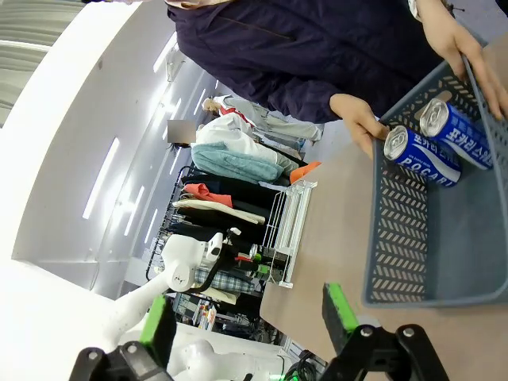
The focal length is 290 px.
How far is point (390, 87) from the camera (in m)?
0.60
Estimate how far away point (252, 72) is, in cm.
64.2
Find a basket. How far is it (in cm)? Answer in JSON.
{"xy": [438, 253], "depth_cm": 38.0}
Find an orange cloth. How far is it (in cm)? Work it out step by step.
Position in the image: (200, 190)
Edges: (187, 185), (231, 205)
Size in pixels = sqrt((231 - 187)^2 + (205 - 185)^2) = 48 px
Physical size: about 34.5 cm
Distance = focal length * physical size / size in pixels = 290 * 34.5 / 48 = 208.4 cm
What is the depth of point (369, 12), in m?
0.48
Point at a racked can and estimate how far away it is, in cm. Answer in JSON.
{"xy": [406, 148], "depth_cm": 36.2}
